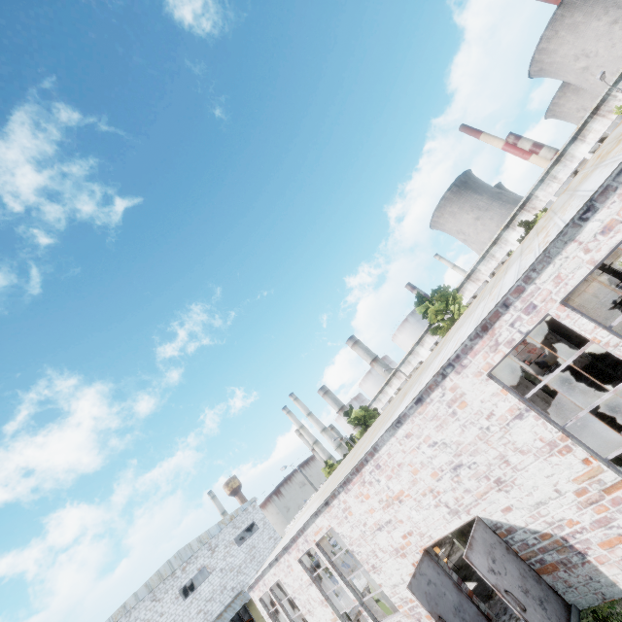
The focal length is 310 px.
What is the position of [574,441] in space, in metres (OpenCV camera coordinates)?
(4.98, 2.47, 5.87)

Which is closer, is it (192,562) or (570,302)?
(570,302)

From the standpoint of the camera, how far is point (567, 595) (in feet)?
21.5

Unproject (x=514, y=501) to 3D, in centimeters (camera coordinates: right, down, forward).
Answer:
(444, 415, 679)

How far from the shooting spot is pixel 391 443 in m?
8.57

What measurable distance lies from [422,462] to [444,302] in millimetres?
17353

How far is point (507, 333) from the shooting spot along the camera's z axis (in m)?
6.14

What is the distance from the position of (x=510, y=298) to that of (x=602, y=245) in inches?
60.1

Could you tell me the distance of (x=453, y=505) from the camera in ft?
25.5

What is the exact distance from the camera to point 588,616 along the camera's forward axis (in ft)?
20.3

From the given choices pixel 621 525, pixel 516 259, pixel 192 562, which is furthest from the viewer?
pixel 192 562

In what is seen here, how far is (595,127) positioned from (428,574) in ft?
125

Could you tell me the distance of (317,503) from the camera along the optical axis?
12.7 meters

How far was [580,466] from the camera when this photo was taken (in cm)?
586

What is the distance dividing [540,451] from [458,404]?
5.45 ft

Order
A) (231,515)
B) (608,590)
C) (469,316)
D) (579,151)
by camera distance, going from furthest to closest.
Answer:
1. (231,515)
2. (579,151)
3. (469,316)
4. (608,590)

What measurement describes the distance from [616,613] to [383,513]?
5.09 meters

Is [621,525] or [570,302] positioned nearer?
[621,525]

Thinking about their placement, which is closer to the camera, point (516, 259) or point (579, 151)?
point (516, 259)

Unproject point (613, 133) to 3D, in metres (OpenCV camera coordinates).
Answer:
(7.73, -4.53, 7.94)

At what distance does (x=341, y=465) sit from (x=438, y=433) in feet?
33.8

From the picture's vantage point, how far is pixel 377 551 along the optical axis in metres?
9.88

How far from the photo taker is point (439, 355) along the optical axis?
30.0 ft
